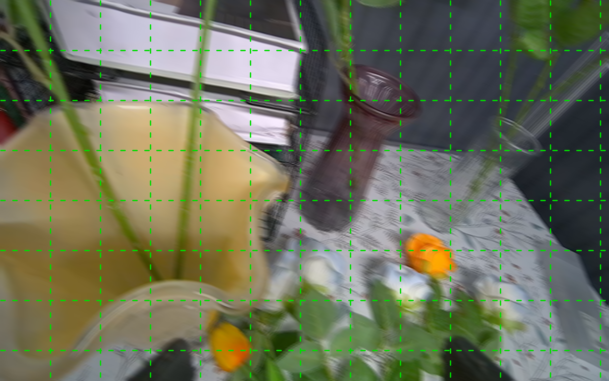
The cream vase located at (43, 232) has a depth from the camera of 138 millimeters.
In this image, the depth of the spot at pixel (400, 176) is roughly 566 millimeters.
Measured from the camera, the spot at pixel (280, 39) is 211 millimeters away.
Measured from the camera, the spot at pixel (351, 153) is 334 millimeters away.
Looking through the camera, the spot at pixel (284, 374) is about 272 millimeters away.
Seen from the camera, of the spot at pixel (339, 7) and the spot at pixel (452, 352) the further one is the spot at pixel (339, 7).
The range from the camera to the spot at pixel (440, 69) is 551 millimeters.
